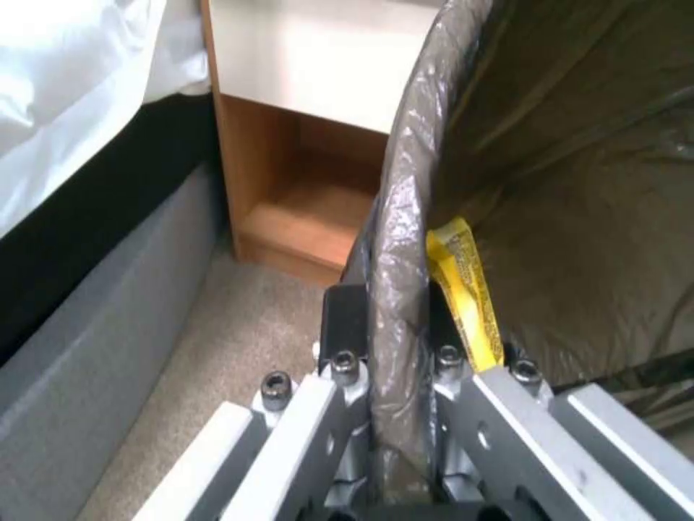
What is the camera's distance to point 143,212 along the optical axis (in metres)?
0.533

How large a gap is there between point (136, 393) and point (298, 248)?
1.082 ft

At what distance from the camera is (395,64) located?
47.2 centimetres

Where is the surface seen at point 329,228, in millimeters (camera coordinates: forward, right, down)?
(743, -32, -55)

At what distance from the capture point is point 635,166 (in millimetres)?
214

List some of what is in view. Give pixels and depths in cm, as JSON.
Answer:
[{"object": "yellow wrapper", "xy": [466, 289], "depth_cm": 21.3}]

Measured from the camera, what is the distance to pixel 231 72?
557 mm

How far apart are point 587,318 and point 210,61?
1.837ft

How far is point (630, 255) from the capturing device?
0.228 metres

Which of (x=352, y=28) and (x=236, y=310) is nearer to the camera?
(x=352, y=28)

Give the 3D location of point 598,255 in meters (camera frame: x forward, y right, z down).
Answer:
(0.238, 0.174, -0.004)

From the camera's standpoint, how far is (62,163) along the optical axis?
34.7 centimetres

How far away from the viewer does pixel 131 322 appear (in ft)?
1.717

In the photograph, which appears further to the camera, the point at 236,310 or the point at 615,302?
the point at 236,310

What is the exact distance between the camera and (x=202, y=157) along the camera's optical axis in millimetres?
635

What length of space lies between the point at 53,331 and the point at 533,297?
20.90 inches

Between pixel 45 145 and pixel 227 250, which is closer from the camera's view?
pixel 45 145

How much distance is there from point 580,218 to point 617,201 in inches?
0.85
